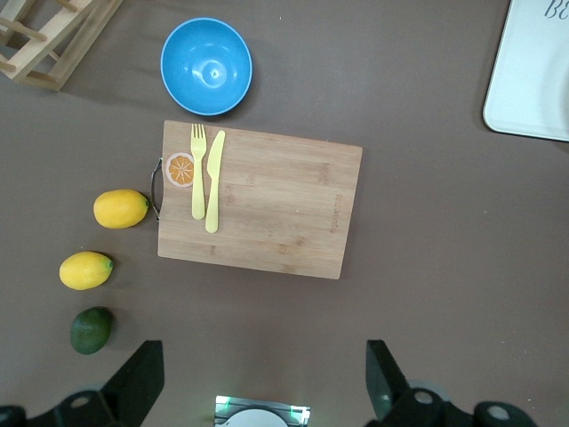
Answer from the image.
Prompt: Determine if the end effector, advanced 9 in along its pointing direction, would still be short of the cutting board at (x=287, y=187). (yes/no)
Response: yes

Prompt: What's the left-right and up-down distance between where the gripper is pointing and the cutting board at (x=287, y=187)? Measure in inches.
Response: 0.4 in right and 3.0 in up

